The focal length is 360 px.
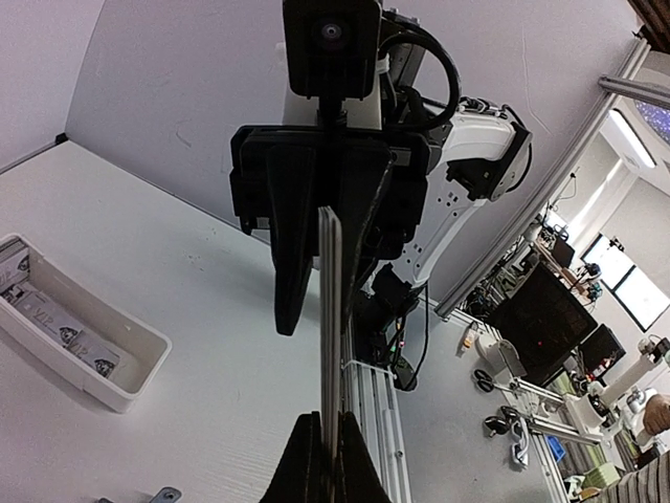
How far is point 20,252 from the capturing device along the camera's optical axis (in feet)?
1.093

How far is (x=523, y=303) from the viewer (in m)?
1.790

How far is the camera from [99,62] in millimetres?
594

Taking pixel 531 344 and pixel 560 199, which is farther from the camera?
pixel 560 199

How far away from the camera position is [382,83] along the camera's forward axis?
208mm

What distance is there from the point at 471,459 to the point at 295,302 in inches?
24.07

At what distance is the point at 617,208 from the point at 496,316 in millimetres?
3733

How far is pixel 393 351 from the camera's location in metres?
0.666

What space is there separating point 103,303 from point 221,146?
1.437ft

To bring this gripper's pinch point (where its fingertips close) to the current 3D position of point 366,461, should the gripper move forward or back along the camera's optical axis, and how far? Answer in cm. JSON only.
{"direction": "back", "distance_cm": 2.5}

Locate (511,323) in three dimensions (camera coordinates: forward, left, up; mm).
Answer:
(1840, -1074, -449)

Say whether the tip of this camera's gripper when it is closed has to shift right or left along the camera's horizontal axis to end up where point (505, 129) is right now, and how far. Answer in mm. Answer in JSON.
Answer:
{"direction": "right", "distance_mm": 237}

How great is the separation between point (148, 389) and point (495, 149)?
524 millimetres

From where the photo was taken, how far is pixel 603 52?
22.04 inches

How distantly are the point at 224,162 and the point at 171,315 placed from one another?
1.196ft

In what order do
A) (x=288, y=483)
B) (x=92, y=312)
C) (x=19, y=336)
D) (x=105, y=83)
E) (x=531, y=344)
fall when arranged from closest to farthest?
(x=288, y=483), (x=19, y=336), (x=92, y=312), (x=105, y=83), (x=531, y=344)

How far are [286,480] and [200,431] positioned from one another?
378 millimetres

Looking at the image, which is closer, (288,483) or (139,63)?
(288,483)

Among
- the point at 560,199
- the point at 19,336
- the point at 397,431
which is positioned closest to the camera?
the point at 19,336

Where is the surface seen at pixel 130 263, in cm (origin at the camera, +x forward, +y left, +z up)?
(50.7, 30.8, -2.9)

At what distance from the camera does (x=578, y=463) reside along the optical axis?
199.3 centimetres

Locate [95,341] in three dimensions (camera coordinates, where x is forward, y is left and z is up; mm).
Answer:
(359, 276, -115)

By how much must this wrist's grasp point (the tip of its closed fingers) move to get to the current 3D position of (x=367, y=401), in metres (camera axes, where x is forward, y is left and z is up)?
(0.442, -0.069, -0.199)

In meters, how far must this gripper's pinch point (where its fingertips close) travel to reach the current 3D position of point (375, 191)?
0.095

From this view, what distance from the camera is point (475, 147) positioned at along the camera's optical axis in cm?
37.4

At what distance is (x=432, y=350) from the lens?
75.5 centimetres
